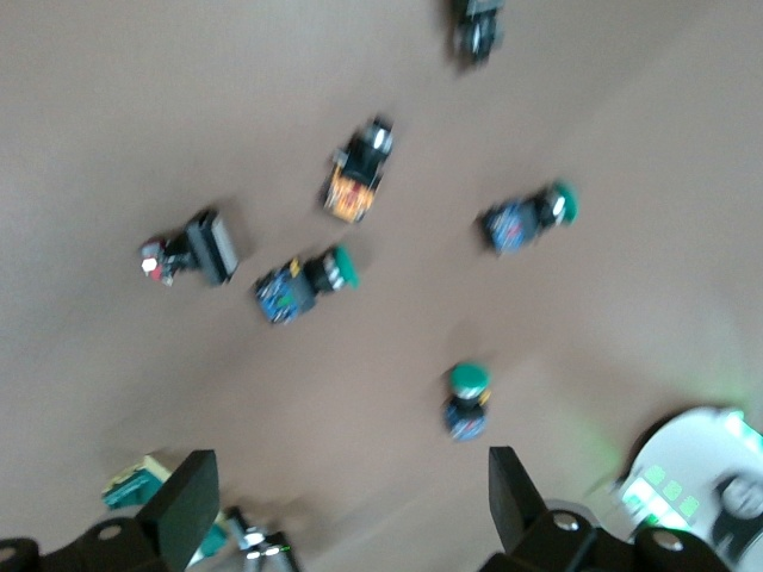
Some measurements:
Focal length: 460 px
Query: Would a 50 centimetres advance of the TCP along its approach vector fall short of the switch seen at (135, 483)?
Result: No.
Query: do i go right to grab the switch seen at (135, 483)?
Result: No.
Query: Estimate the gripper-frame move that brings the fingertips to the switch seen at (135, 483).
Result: 20.4 centimetres left; 13.7 centimetres down; 22.1 centimetres forward.
